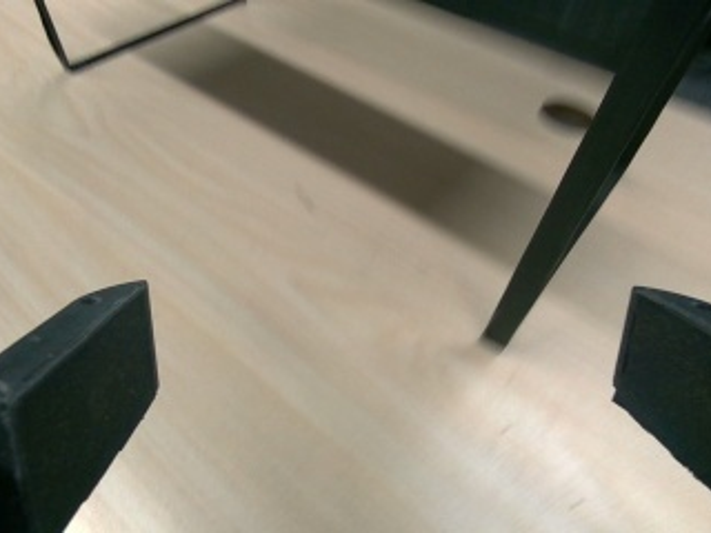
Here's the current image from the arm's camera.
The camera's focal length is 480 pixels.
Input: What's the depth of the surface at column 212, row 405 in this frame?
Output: Its depth is about 24.1 cm.
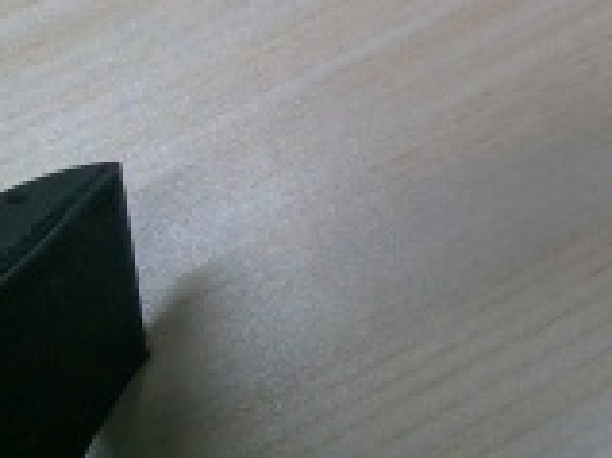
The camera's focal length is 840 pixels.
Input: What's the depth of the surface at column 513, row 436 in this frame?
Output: Its depth is about 12.3 cm.
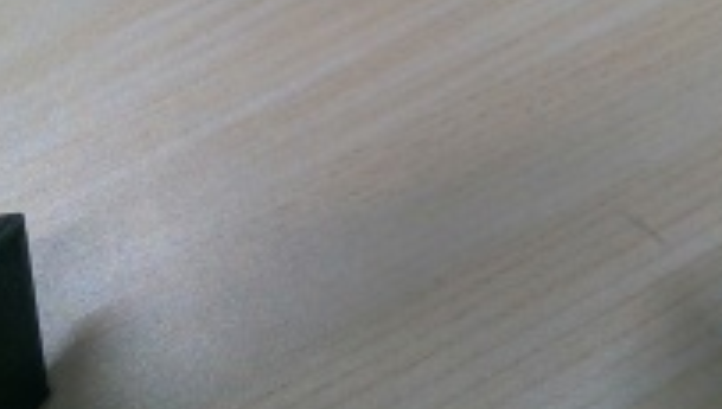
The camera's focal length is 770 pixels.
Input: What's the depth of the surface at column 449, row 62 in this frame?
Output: Its depth is about 16.1 cm.
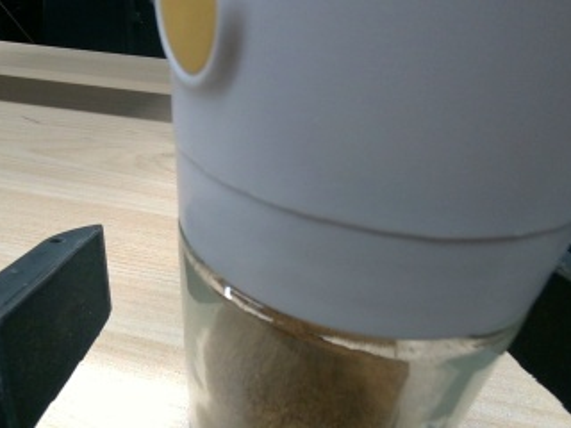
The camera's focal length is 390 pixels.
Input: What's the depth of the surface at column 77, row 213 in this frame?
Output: Its depth is about 28.3 cm.
